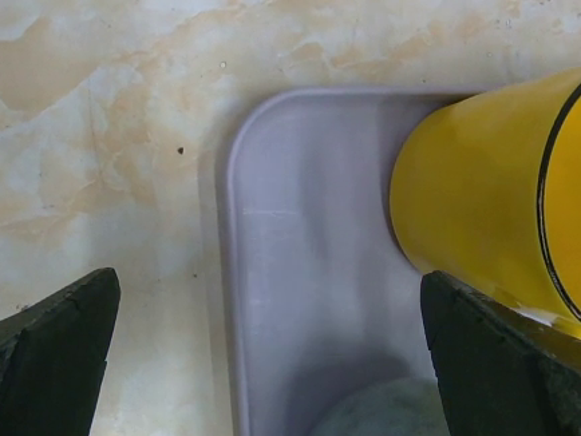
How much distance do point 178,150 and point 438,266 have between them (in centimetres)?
11.0

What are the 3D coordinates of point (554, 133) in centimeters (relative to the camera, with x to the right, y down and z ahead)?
(7.3, -2.4, 14.7)

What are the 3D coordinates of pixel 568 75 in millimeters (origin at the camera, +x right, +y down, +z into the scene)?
(85, -44, 162)

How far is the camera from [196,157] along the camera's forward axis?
0.20m

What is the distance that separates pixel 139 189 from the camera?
7.43 inches

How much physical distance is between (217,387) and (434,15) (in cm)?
18.4

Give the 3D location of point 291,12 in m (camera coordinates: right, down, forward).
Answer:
(0.000, -0.082, 0.208)

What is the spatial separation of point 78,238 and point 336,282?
0.338 feet

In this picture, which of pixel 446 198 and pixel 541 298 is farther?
pixel 446 198

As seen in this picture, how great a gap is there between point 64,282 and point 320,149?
0.359 feet

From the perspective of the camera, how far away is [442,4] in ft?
0.77

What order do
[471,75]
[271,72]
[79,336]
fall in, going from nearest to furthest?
1. [79,336]
2. [271,72]
3. [471,75]

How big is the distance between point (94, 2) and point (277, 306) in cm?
13.2

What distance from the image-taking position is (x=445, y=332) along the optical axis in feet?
0.43

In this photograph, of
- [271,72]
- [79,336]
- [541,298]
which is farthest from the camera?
[271,72]

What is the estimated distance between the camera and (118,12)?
18.3cm

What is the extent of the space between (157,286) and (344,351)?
0.08 meters

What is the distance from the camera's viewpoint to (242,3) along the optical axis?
20.0cm

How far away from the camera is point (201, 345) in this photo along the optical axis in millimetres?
200

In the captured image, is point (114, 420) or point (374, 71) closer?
point (114, 420)

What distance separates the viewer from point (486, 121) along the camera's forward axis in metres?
0.18

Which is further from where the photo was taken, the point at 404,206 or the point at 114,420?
the point at 404,206

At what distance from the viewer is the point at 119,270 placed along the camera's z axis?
0.614ft
